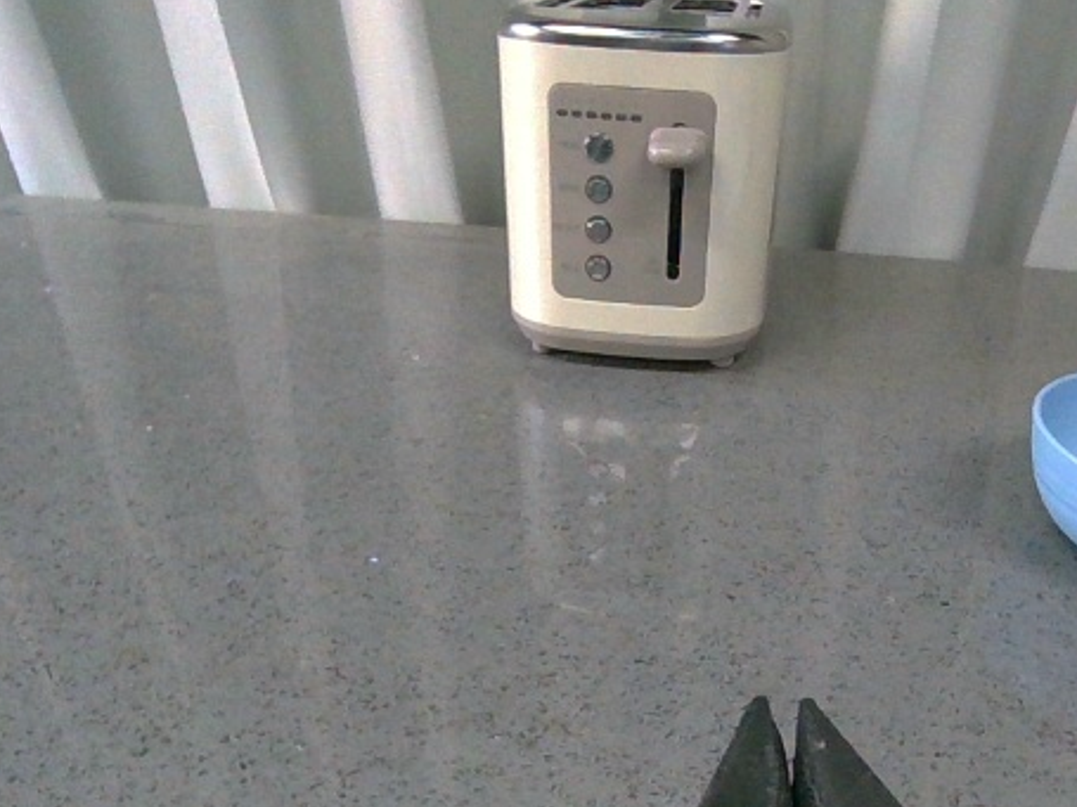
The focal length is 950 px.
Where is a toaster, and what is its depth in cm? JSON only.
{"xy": [642, 95], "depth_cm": 45.8}
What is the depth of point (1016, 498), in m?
0.44
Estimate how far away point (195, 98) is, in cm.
76.1
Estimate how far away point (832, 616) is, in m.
0.36
